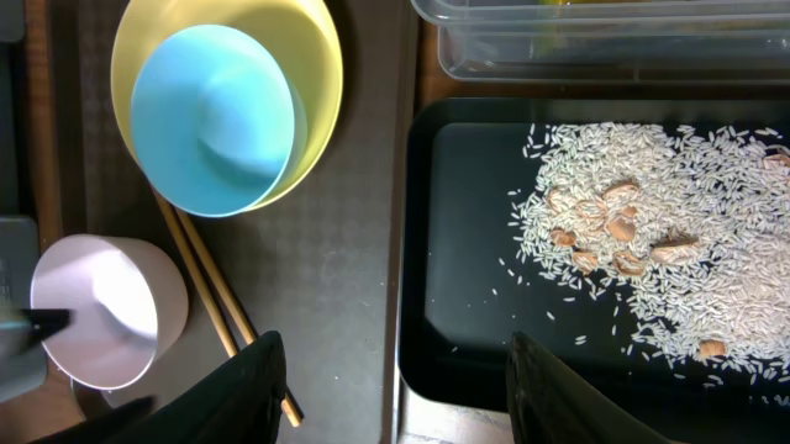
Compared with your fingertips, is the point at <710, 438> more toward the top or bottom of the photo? bottom
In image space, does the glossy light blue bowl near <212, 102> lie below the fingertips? no
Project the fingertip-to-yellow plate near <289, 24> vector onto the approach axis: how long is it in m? about 0.240 m
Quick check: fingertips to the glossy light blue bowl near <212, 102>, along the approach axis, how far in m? about 0.236 m
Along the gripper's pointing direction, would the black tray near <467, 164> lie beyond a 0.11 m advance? yes
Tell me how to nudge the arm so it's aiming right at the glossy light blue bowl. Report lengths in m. left: 0.136 m, up: 0.027 m
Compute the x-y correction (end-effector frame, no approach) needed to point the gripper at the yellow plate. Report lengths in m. left: 0.073 m, up: 0.081 m
